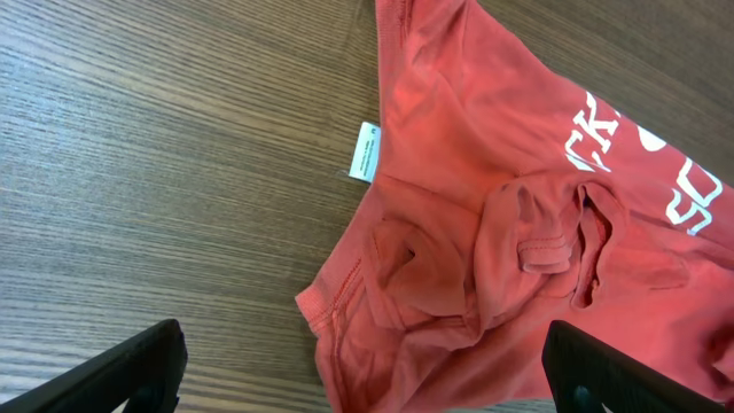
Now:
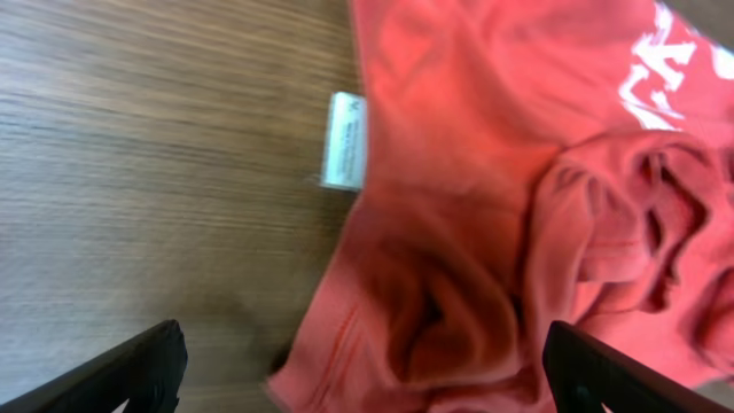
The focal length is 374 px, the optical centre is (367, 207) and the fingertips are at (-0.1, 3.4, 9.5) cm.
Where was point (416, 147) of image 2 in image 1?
[410, 159]
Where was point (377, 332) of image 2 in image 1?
[372, 270]
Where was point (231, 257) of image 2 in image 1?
[282, 217]
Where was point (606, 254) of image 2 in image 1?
[536, 245]
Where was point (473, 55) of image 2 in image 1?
[452, 109]
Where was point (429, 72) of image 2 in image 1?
[422, 116]
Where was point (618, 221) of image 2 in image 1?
[545, 223]
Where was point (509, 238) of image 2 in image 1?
[468, 227]
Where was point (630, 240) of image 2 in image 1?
[552, 236]
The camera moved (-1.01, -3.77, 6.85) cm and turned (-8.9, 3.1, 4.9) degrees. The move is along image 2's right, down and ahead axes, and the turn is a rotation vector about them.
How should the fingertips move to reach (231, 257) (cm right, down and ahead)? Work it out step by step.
Same point in image 1: (282, 217)
Lens distortion: small
Without the rotation = (282, 217) rotated by (8.9, -3.1, -4.9) degrees = (258, 167)
Parallax in y = 167 − 257 = -90 px
Pixels from centre = 167 − 207 = -40 px
Depth = (focal length × move down − pixels from centre × move ahead) / parallax = (374 × (-3.77) − (-40) × 6.85) / (-90) = (-1409.98 − (-274)) / (-90) = -1135.98 / (-90) = 12.6 cm
Right of the camera = (x − centre x) × depth / focal length = (231 − 367) × 12.6 / 374 = -4.6 cm
Down from the camera = (y − centre y) × depth / focal length = (257 − 207) × 12.6 / 374 = 1.7 cm
From the fingertips = (right, down, depth) − fingertips = (-4.6, 1.7, 12.6) − (-0.1, 3.4, 9.5) = (-4.5, -1.7, 3.1) cm
Would the fingertips close on that exact spot? no
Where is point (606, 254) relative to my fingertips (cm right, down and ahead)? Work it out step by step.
Same point in image 1: (536, 245)
Lens distortion: small
Without the rotation = (536, 245) rotated by (8.9, -3.1, -4.9) degrees = (512, 173)
Parallax in x = 512 − 606 = -94 px
Pixels from centre = 512 − 367 = 145 px
Depth = (focal length × move right − pixels from centre × move ahead) / parallax = (374 × (-1.01) − 145 × 6.85) / (-94) = (-377.74 − 993.25) / (-94) = -1370.99 / (-94) = 14.6 cm
Right of the camera = (x − centre x) × depth / focal length = (606 − 367) × 14.6 / 374 = 9.3 cm
Down from the camera = (y − centre y) × depth / focal length = (254 − 207) × 14.6 / 374 = 1.8 cm
From the fingertips = (right, down, depth) − fingertips = (9.3, 1.8, 14.6) − (-0.1, 3.4, 9.5) = (9.4, -1.6, 5.1) cm
Would the fingertips close on that exact spot? no
